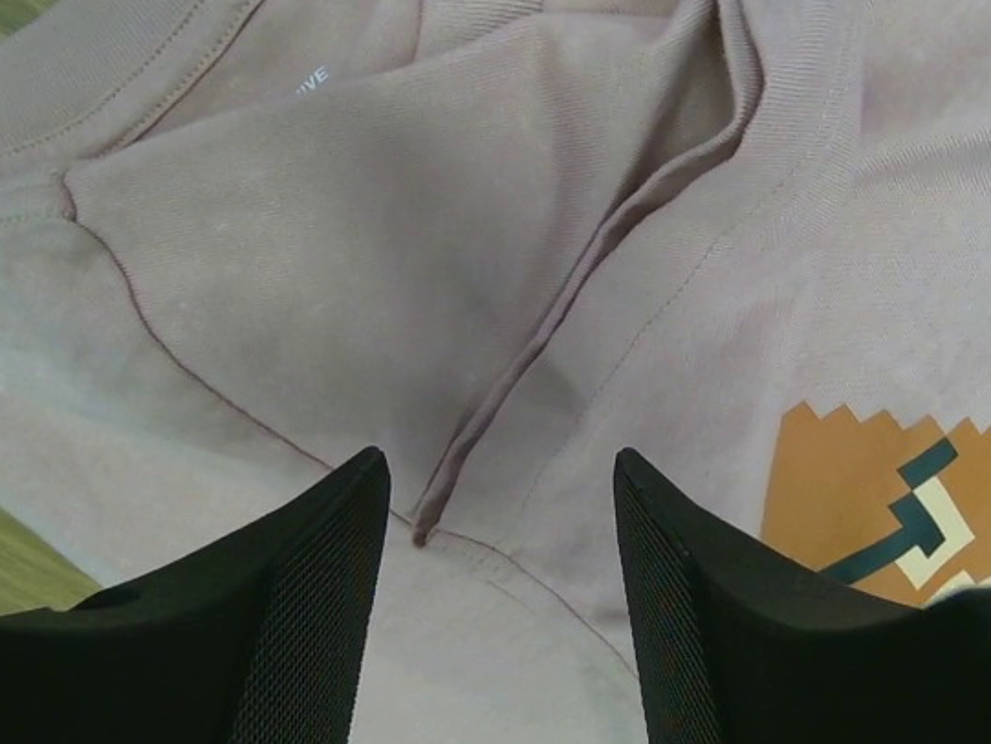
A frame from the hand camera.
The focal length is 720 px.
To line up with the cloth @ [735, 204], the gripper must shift right.
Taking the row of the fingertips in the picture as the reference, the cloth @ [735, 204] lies above it.
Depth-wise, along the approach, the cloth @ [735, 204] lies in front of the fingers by 0.042m.
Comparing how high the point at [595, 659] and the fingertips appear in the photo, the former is lower.
